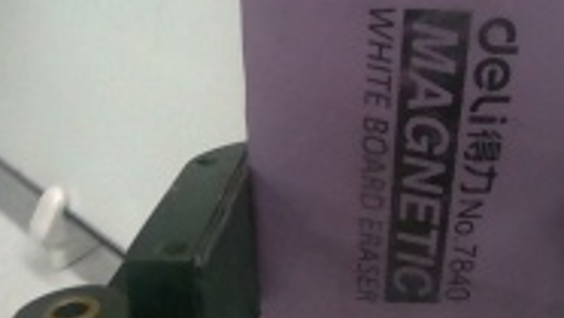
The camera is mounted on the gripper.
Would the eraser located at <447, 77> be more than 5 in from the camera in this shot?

No

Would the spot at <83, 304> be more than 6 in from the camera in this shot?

No

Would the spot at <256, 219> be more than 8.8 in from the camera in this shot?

No

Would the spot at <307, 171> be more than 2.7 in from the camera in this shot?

Yes

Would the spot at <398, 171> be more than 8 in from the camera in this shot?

No

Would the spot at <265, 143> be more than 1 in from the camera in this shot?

Yes

